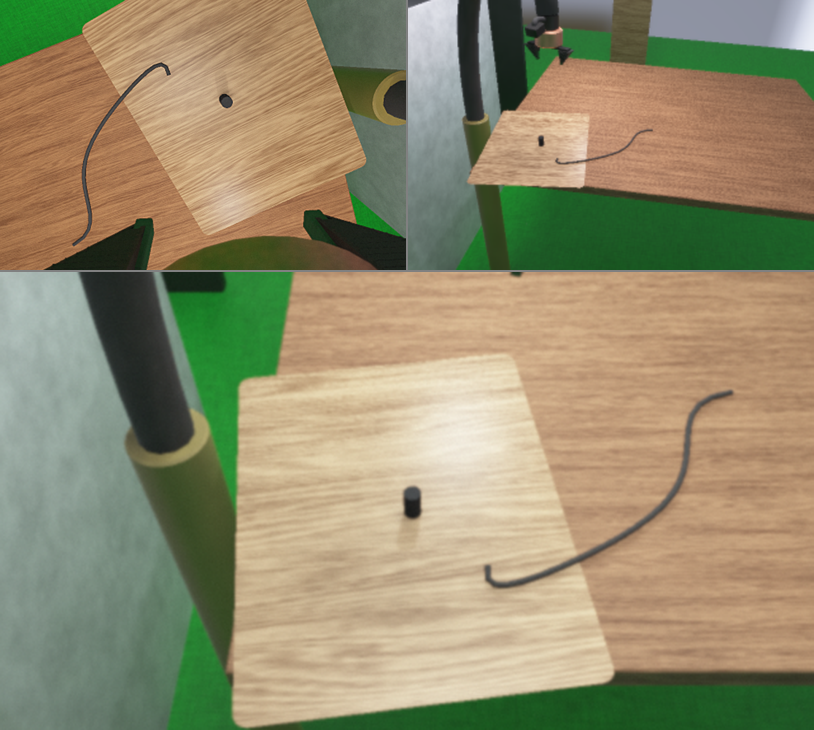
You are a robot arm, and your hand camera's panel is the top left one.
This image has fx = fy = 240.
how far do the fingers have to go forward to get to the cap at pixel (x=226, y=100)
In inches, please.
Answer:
10
